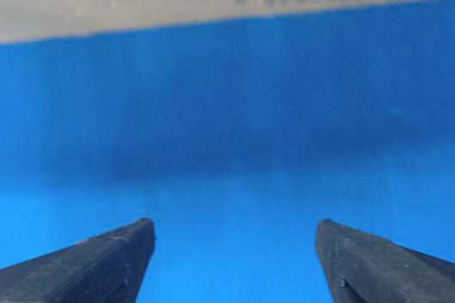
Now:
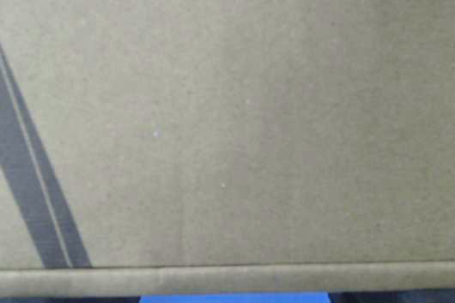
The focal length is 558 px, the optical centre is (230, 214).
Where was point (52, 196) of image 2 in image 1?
out of view
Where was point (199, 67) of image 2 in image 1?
out of view
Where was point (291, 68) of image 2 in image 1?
out of view
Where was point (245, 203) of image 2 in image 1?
out of view
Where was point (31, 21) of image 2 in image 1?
out of view
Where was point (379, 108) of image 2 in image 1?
out of view
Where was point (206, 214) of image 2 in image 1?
out of view
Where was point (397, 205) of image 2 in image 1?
out of view
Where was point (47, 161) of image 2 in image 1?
out of view
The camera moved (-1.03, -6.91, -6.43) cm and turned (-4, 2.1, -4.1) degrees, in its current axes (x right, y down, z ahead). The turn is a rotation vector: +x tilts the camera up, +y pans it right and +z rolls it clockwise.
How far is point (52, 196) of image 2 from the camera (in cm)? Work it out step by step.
Match in image 1: out of view, so can't triangulate
Depth: about 8.7 cm
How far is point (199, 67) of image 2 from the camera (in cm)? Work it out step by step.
Match in image 1: out of view, so can't triangulate
Depth: about 7.8 cm
